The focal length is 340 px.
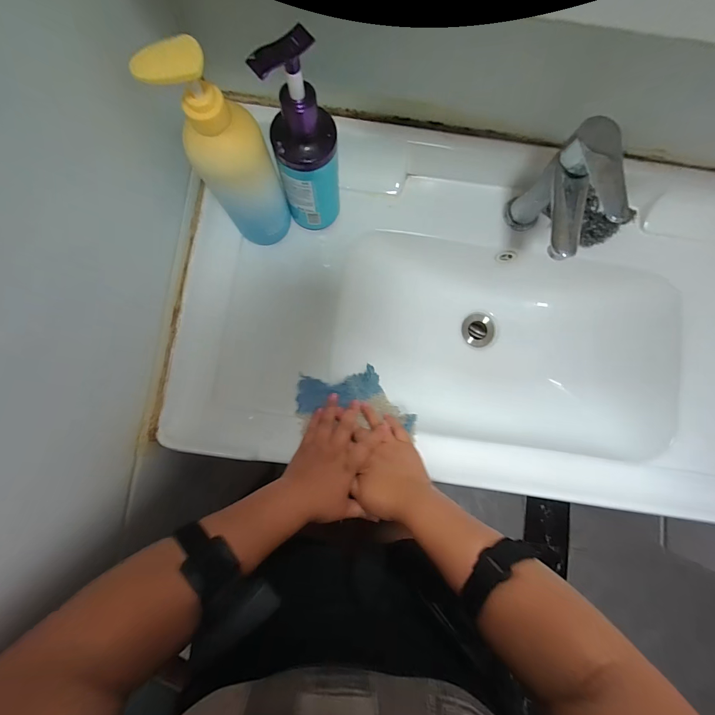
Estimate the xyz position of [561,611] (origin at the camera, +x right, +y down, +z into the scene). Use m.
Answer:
(0.155, 0.193, 0.259)

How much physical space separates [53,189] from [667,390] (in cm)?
75.6

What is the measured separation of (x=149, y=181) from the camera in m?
0.39

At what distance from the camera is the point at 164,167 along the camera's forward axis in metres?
0.40

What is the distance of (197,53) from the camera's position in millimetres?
251

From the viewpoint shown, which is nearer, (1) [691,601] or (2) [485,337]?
(2) [485,337]

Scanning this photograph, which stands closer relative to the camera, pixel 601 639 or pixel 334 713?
pixel 334 713

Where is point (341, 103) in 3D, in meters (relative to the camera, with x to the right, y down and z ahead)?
(-0.021, -0.331, 0.444)

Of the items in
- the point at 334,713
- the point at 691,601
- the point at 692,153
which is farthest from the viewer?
the point at 691,601

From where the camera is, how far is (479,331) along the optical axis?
0.60 metres

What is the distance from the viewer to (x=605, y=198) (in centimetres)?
34.8

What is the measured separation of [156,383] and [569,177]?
538mm

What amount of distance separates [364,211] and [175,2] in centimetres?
29.5

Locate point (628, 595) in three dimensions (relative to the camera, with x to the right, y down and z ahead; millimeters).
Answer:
(958, 840, 1204)

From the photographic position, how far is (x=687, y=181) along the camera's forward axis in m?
0.46

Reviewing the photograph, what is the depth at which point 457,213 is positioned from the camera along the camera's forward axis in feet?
1.81

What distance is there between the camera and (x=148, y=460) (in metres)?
0.42

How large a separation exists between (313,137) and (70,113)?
0.21 metres

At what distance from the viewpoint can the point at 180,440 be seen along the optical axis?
41.5cm

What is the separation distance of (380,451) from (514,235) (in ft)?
1.24

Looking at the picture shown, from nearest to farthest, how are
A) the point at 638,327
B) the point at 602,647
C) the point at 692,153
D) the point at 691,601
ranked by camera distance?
the point at 602,647
the point at 692,153
the point at 638,327
the point at 691,601

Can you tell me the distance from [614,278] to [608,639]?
0.48 meters

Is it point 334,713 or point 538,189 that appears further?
point 538,189
